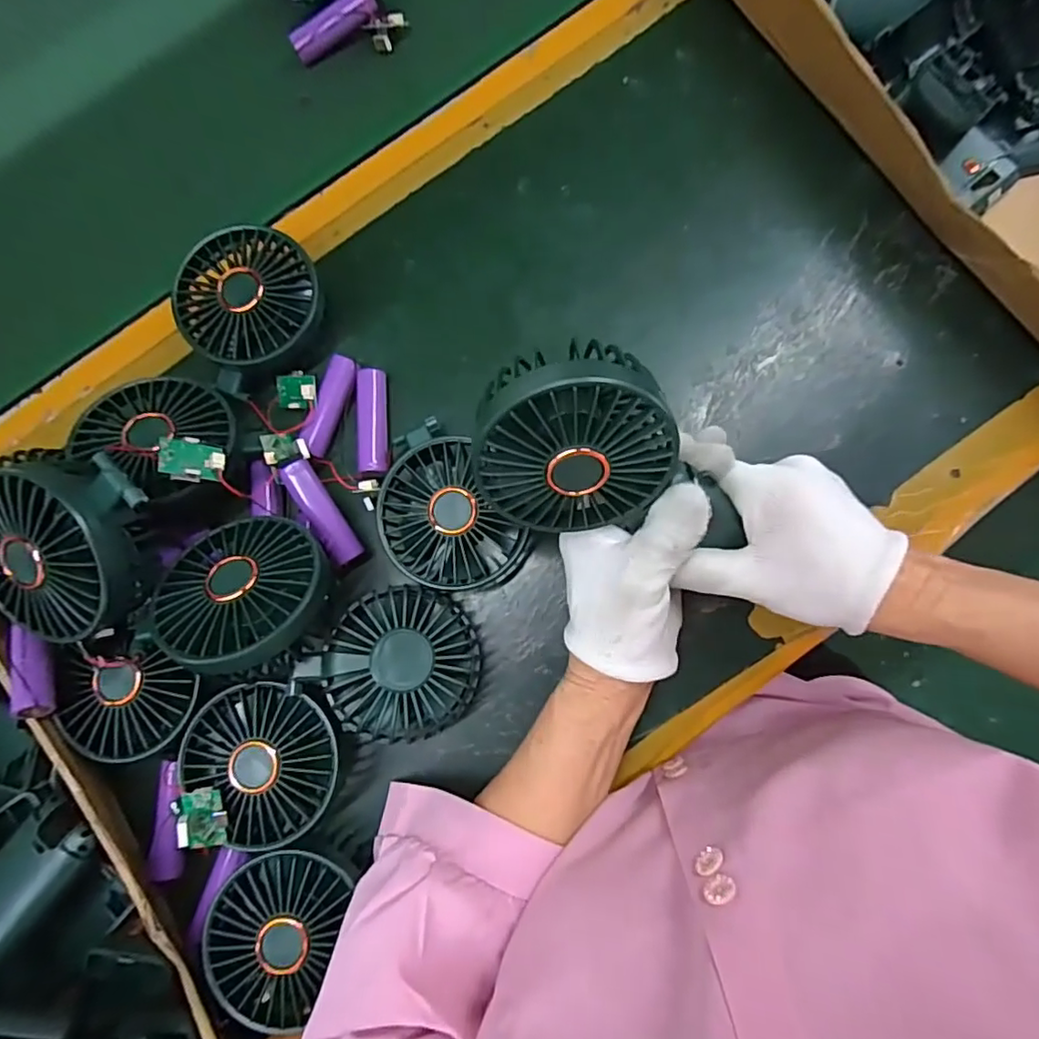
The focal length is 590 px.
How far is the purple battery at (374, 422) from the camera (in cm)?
37.6
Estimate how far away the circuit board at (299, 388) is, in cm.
37.0
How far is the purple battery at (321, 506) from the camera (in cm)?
34.9
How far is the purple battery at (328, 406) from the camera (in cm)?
37.8
